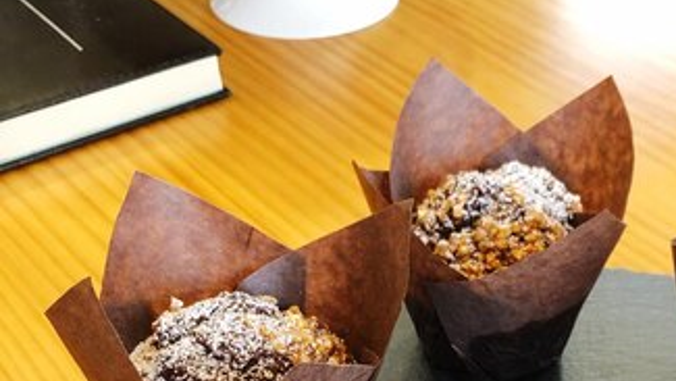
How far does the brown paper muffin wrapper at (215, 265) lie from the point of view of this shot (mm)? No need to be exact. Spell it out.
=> Seven hundred thirty-four millimetres.
